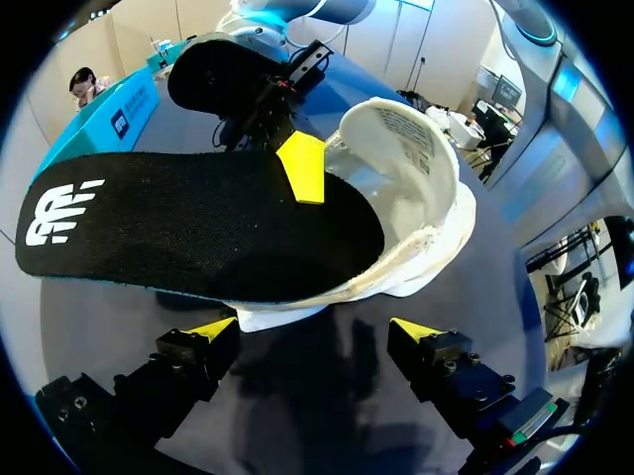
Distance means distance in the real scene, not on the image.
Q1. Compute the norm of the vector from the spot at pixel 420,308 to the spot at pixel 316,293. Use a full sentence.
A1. From the spot at pixel 420,308 to the spot at pixel 316,293 it is 14.9 cm.

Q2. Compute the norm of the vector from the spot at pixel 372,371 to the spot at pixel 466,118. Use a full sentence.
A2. From the spot at pixel 372,371 to the spot at pixel 466,118 it is 256.9 cm.

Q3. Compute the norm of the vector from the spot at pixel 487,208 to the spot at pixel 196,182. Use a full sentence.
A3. From the spot at pixel 487,208 to the spot at pixel 196,182 it is 38.8 cm.

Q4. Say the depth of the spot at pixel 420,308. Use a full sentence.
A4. The scene depth at the spot at pixel 420,308 is 18.9 cm.

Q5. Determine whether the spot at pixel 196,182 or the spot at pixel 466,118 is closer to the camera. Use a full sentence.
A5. Of the spot at pixel 196,182 and the spot at pixel 466,118, the lower depth value goes to the spot at pixel 196,182.

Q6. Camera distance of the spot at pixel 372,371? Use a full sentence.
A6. The camera sees the spot at pixel 372,371 at a depth of 16.1 cm.

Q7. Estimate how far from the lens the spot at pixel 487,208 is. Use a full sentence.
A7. Seen from the camera, the spot at pixel 487,208 lies at a depth of 26.1 cm.

